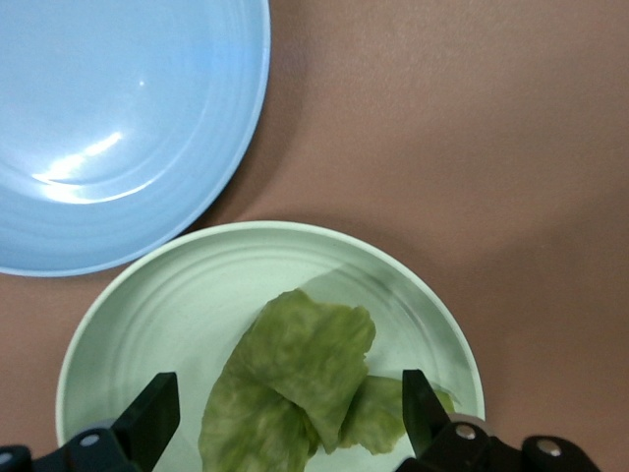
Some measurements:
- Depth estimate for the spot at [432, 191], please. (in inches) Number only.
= 7.0
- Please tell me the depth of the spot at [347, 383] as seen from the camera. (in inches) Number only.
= 6.4
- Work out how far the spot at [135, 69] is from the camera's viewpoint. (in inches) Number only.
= 6.6
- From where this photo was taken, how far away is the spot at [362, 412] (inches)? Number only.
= 7.2
